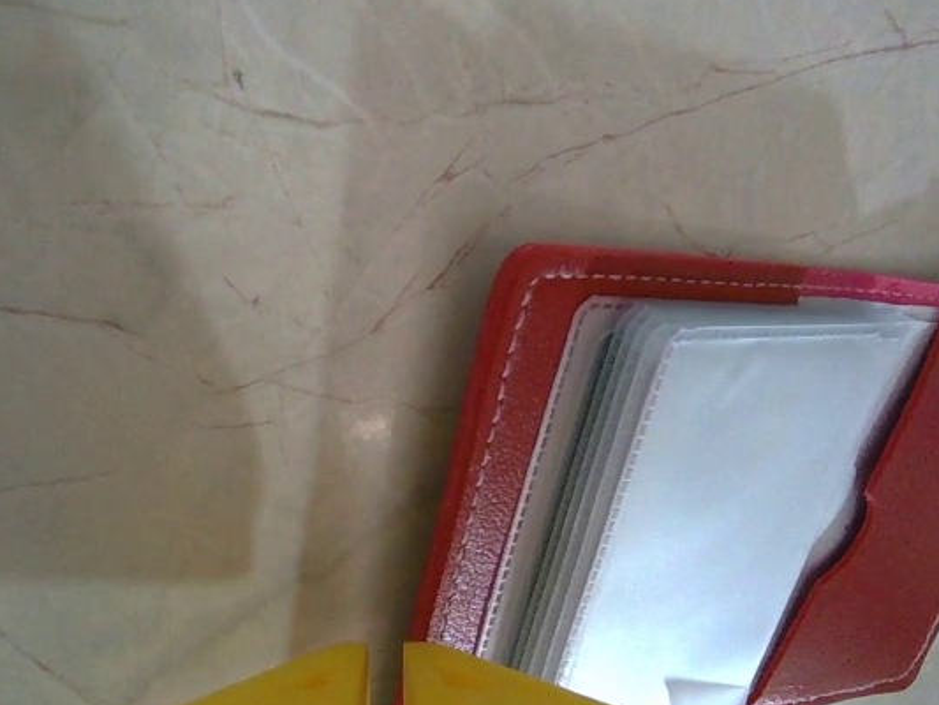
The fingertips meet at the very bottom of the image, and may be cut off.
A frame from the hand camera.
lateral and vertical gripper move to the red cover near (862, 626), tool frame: right by 11 centimeters, down by 4 centimeters
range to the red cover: 16 centimeters
